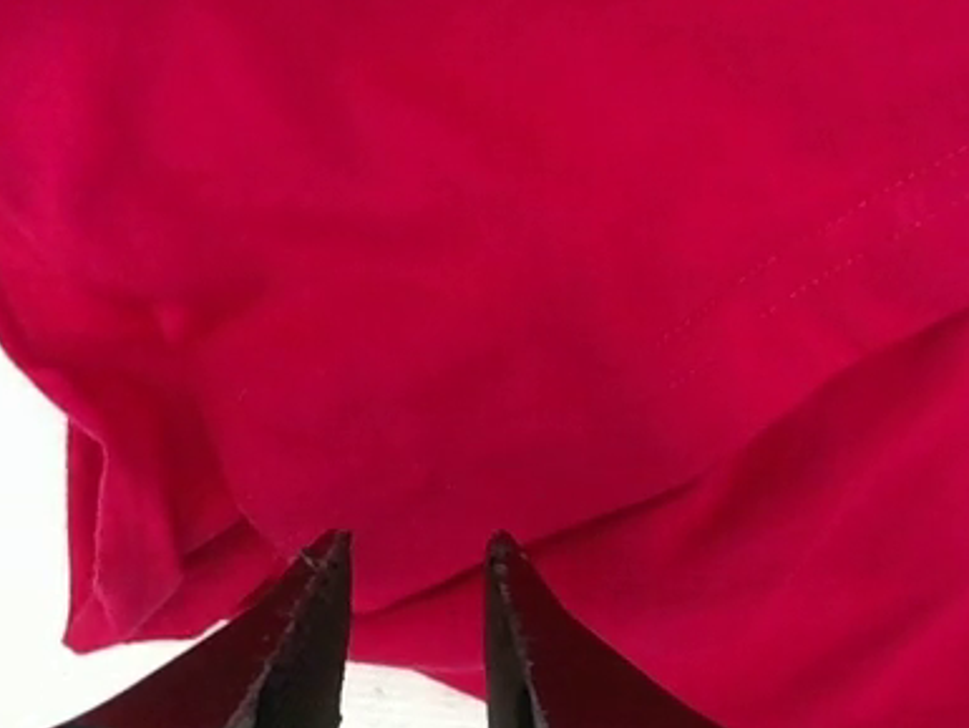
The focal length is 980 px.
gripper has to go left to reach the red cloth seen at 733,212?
Nope.

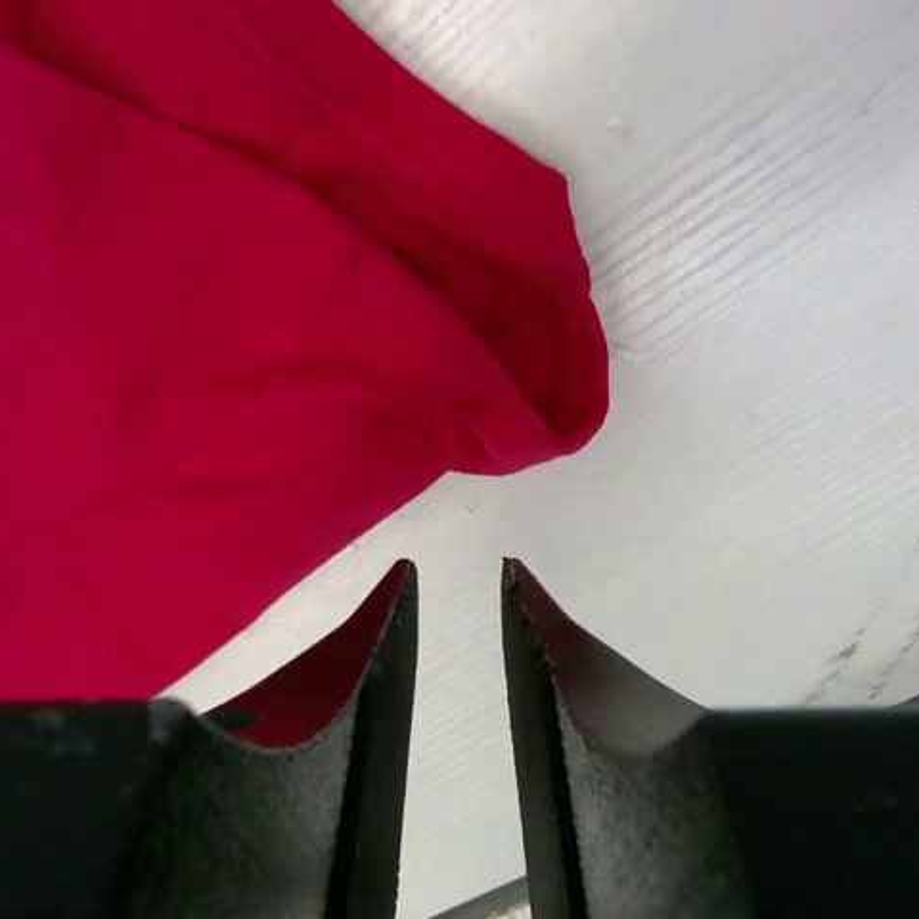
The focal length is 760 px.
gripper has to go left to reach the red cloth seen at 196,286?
Yep.

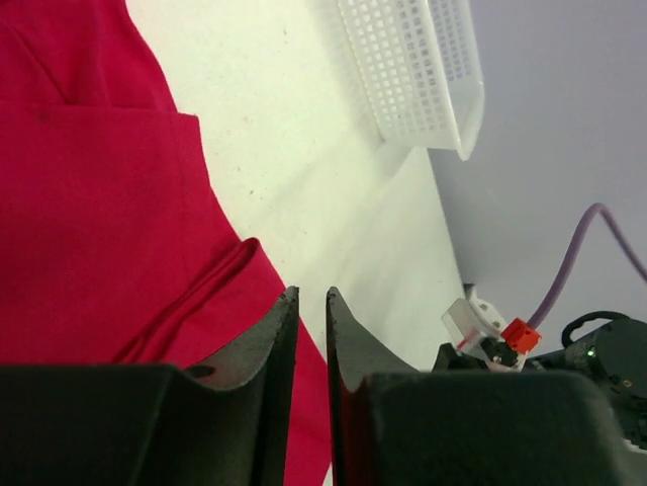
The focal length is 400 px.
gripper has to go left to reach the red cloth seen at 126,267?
Yep.

